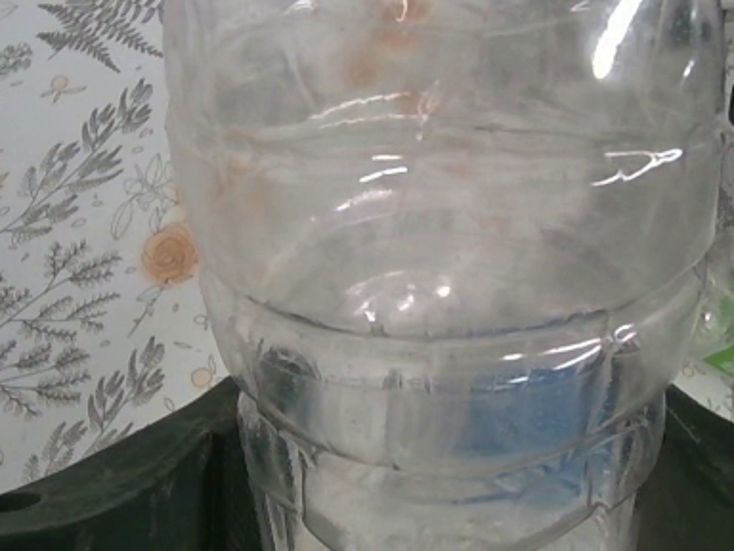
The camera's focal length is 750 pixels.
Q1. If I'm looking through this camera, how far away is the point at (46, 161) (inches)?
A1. 16 in

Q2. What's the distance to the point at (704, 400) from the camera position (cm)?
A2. 37 cm

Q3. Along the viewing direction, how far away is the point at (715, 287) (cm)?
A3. 34 cm

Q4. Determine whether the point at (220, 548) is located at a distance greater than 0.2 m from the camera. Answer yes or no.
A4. No

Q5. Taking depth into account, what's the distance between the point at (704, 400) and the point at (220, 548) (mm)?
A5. 326 mm

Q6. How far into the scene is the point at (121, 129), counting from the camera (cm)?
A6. 41 cm

